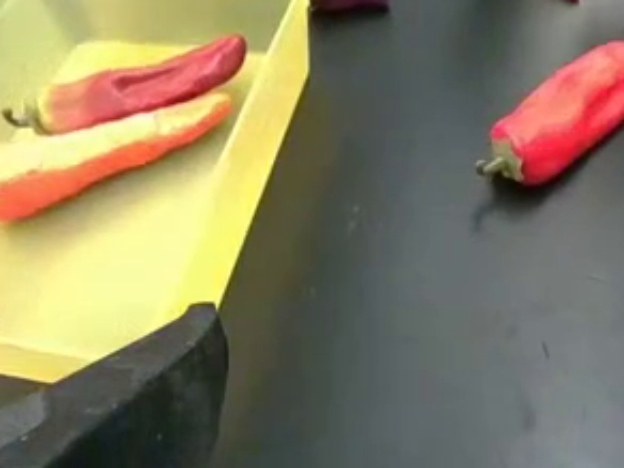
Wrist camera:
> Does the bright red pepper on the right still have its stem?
Yes, it does.
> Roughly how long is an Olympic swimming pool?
50 metres
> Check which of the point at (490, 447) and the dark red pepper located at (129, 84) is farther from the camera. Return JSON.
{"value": "dark red pepper located at (129, 84)"}
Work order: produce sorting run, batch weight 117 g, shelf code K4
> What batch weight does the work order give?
117 g
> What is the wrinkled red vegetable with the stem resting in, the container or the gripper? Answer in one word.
Container
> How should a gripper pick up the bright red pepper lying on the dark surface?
Grip it gently around the middle of its body so the skin isn't crushed.
